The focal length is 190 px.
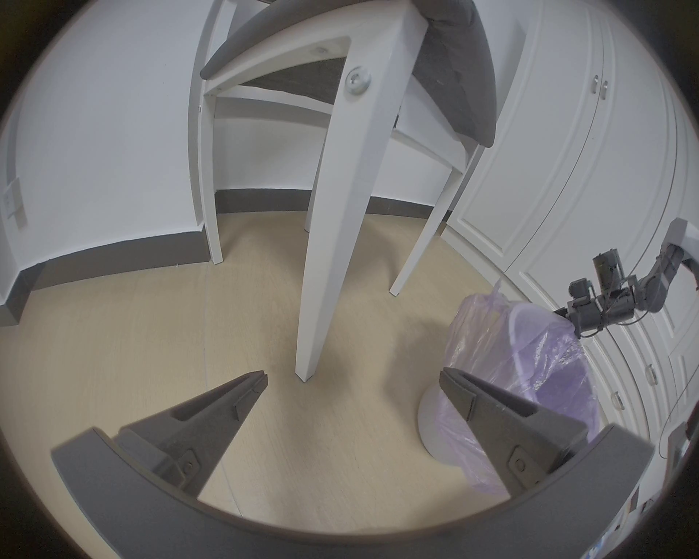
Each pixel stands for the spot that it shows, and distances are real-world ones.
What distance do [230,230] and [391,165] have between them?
724mm

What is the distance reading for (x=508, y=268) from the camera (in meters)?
0.670

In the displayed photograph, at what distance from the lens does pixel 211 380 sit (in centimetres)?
24.8

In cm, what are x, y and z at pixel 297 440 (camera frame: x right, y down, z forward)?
(-7.9, 24.2, 22.6)

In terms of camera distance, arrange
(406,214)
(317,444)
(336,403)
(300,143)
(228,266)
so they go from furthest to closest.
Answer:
(406,214)
(300,143)
(228,266)
(336,403)
(317,444)

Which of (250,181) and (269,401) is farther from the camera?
(250,181)

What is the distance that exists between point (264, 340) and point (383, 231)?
2.192ft

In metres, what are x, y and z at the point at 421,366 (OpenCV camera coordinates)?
(0.159, 0.189, 0.379)

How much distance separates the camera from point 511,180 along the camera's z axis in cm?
58.4

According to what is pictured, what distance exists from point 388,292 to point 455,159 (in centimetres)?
38.1

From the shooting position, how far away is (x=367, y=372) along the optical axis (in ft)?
1.122

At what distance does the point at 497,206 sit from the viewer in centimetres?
67.0

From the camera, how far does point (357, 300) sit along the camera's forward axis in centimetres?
47.5

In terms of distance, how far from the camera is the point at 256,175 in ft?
1.876

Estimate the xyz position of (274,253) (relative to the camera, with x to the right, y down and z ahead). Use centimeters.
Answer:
(-21.6, -8.0, 52.0)

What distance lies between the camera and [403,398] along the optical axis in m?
0.318

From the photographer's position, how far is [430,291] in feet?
1.930

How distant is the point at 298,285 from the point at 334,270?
341 millimetres

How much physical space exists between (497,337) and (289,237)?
58.9 cm

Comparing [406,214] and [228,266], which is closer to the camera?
[228,266]

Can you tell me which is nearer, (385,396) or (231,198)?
(385,396)

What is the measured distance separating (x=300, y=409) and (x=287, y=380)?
0.054m

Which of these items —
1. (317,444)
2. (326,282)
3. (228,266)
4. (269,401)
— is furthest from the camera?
(228,266)
